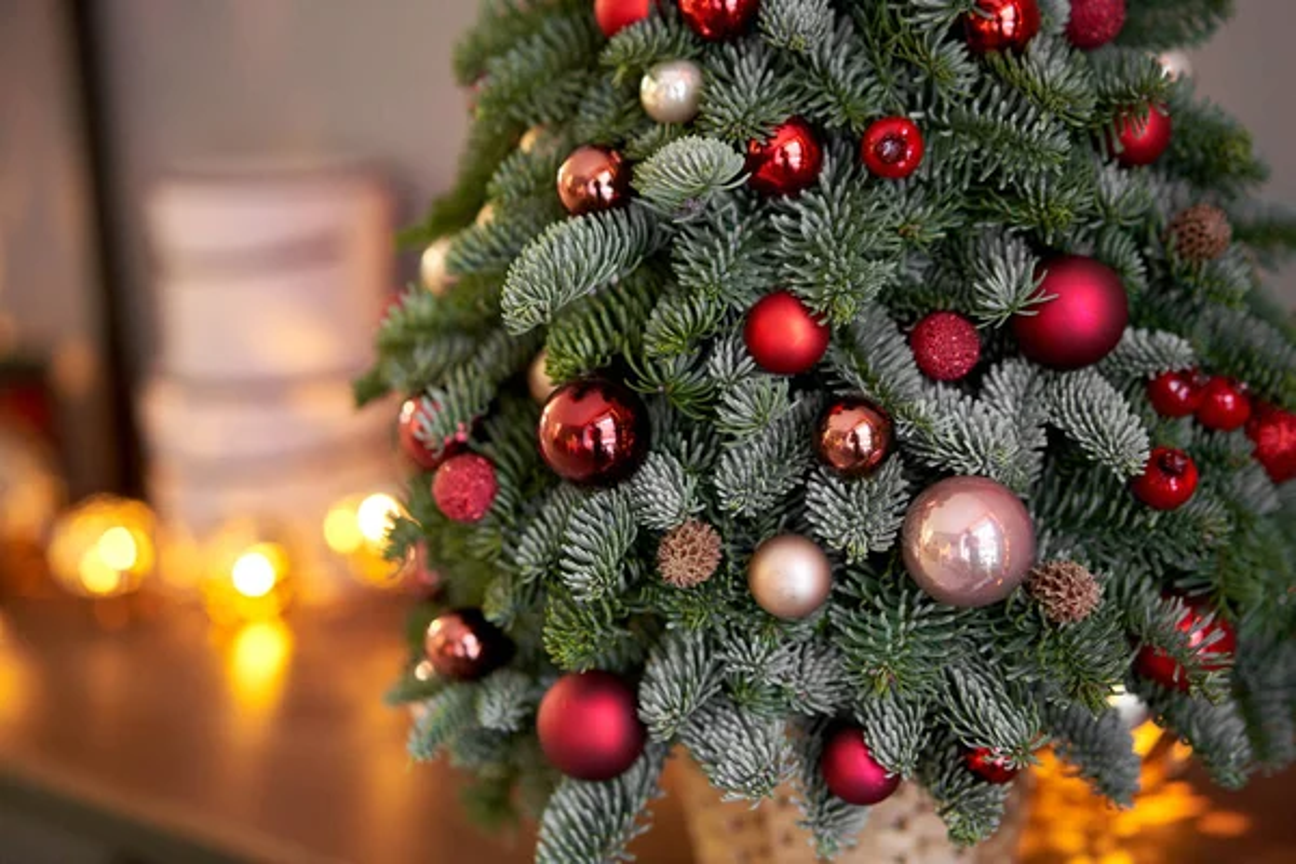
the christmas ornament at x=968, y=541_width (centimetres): 5.0
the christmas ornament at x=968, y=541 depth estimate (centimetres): 72.4
